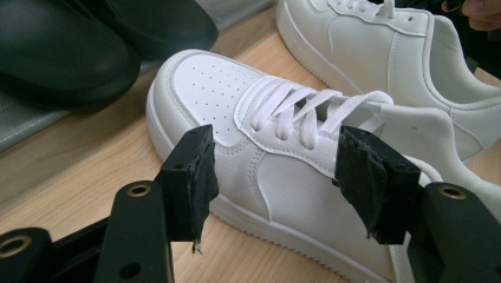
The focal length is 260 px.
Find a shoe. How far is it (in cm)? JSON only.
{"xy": [280, 202], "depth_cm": 15.2}
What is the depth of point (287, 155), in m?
0.145
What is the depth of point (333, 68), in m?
0.278
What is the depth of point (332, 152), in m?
0.130
